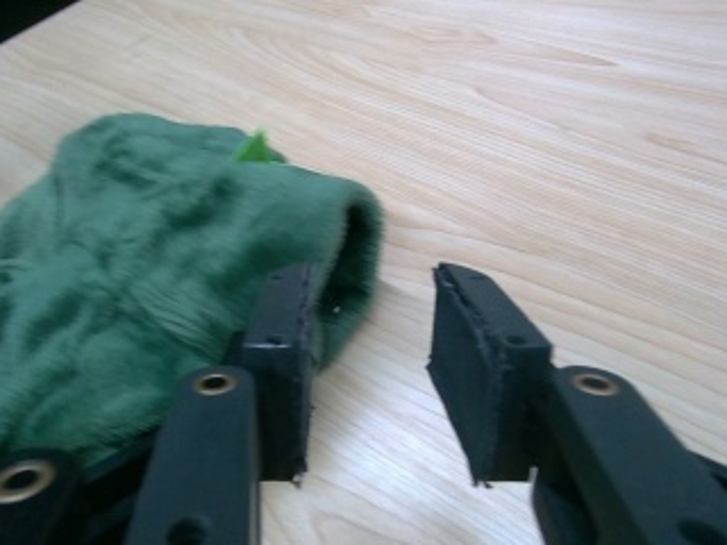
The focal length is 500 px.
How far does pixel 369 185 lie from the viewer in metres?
0.246

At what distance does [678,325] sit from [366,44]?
0.256 meters

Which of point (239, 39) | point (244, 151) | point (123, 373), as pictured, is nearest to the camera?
point (123, 373)

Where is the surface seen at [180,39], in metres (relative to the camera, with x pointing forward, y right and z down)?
(0.384, -0.147, -0.186)

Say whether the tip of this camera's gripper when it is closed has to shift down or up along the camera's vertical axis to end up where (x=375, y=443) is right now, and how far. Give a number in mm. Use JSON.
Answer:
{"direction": "down", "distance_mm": 51}

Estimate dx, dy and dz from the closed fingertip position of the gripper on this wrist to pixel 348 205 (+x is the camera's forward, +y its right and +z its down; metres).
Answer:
(0.056, -0.007, -0.029)

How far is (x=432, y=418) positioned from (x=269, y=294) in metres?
0.098

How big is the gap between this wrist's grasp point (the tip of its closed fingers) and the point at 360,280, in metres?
0.078

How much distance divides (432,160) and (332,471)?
0.516 feet

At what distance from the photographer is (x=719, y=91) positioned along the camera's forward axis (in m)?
0.253

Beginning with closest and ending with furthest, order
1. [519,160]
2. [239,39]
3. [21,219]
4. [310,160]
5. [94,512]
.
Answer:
1. [94,512]
2. [21,219]
3. [519,160]
4. [310,160]
5. [239,39]

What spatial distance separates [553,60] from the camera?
290 millimetres

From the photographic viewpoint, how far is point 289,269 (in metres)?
0.104

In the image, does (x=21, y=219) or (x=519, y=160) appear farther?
(x=519, y=160)

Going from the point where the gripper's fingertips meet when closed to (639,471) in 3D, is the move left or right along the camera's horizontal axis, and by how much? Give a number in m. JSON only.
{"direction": "right", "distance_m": 0.028}

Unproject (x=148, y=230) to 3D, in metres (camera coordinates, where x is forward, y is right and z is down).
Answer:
(0.158, -0.071, -0.014)

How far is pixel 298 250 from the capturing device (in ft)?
0.498

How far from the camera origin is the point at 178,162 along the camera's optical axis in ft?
0.576

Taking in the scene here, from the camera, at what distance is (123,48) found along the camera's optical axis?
0.389m

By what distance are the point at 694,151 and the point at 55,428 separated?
0.890ft

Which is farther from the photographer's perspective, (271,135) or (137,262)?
(271,135)

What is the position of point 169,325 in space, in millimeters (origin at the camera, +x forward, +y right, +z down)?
(139, -56, 15)

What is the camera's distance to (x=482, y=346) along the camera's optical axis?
79mm

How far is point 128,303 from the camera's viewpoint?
0.474 feet

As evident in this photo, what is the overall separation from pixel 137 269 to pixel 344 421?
0.085 m

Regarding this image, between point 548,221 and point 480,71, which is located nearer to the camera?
point 548,221

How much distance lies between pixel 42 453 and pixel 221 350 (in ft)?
0.265
